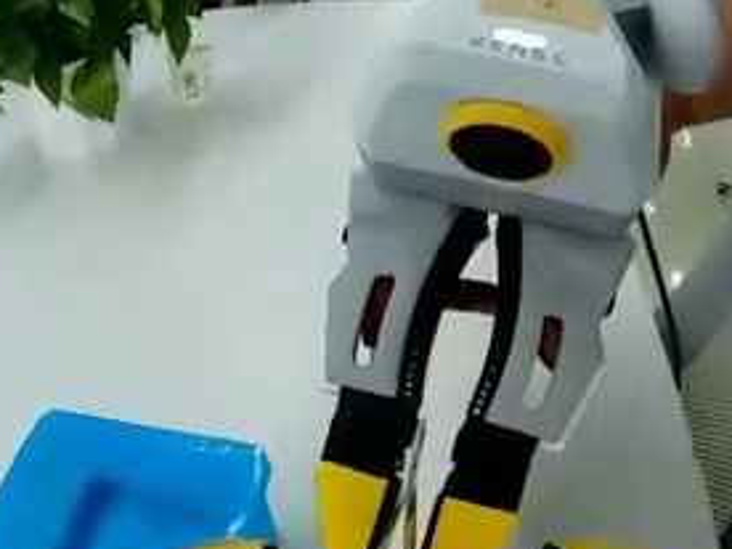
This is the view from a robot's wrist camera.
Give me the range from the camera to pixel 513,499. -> The depth is 13.8cm.
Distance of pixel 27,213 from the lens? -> Around 52.8cm.
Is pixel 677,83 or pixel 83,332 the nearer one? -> Pixel 677,83 is nearer the lens.
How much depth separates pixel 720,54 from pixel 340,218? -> Close to 37.7cm.
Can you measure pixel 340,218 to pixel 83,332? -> About 23.1cm.
